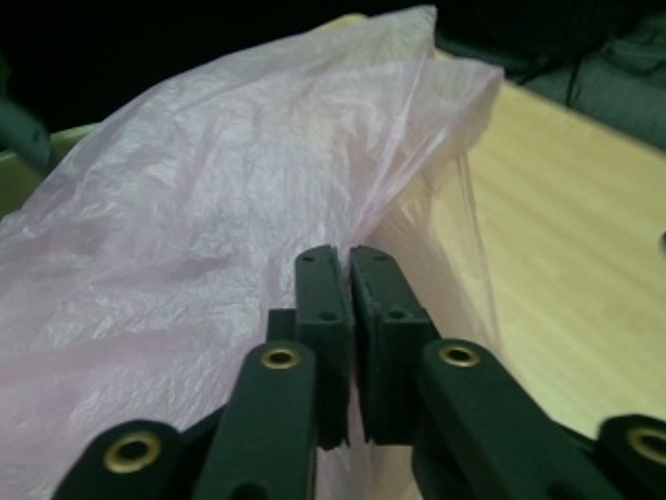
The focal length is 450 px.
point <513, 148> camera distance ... 468 millimetres
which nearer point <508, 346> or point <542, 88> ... Point <508, 346>
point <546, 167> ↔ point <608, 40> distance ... 1708 millimetres
